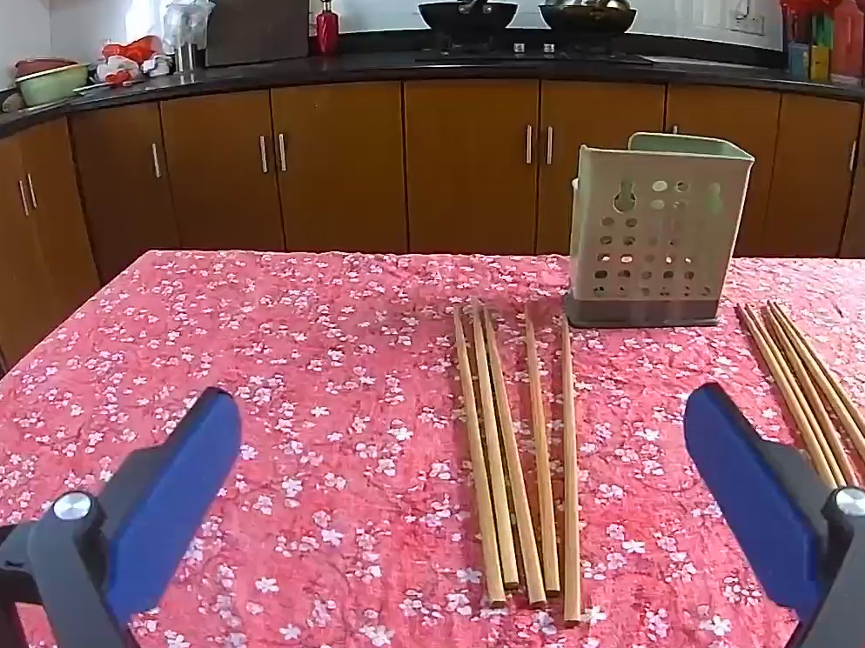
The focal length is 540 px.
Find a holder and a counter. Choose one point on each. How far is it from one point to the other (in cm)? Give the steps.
Holder: pixel (655, 237), depth ≈ 38.4 cm
Counter: pixel (352, 74), depth ≈ 140.6 cm
Difference in the image plane ≈ 65.2 cm
Depth difference = 140.6 - 38.4 = 102.2 cm
Straight-line distance = √(difference in the image plane² + depth difference²) = √(65.2² + 102.2²) = 121.2 cm
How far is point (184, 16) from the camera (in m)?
1.72
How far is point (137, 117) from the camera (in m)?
1.41
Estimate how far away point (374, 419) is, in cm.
31.4
